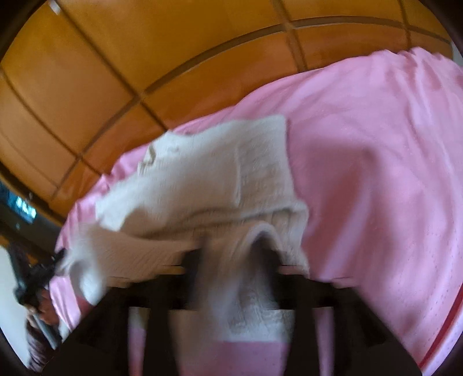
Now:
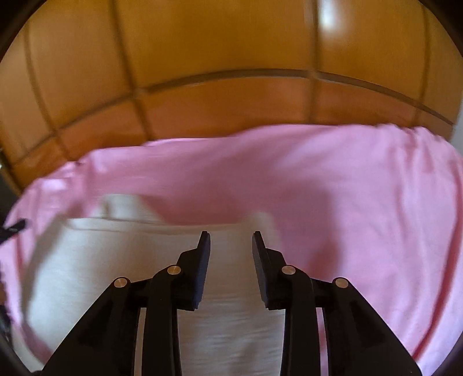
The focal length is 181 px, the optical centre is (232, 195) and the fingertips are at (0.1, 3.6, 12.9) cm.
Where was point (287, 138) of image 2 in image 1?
[284, 89]
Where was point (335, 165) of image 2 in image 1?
[335, 99]
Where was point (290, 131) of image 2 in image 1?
[286, 82]
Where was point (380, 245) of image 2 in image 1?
[400, 164]
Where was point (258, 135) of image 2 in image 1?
[257, 95]
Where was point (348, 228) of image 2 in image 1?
[361, 153]
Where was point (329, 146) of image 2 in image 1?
[326, 84]
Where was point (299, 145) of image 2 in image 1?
[296, 92]
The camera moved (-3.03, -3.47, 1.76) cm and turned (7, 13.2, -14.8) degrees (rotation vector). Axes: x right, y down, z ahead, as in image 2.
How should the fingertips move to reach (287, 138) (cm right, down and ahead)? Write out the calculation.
Same point in image 1: (284, 89)
Lens distortion: too large to triangulate
Estimated depth ≈ 30.5 cm
Right of the camera ≈ 9.9 cm
Down from the camera ≈ -10.3 cm
Offset = (right, down, depth) - fingertips = (9.9, -10.3, 30.5) - (0.1, 3.6, 12.9) = (9.8, -13.9, 17.6) cm
Between the fingers? no
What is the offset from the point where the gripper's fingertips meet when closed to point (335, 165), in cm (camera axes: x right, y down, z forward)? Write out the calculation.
Same point in image 1: (335, 99)
Lens distortion: too large to triangulate
Estimated depth ≈ 25.8 cm
Right of the camera ≈ 16.8 cm
Down from the camera ≈ -4.8 cm
Offset = (right, down, depth) - fingertips = (16.8, -4.8, 25.8) - (0.1, 3.6, 12.9) = (16.7, -8.4, 12.9) cm
Between the fingers? no
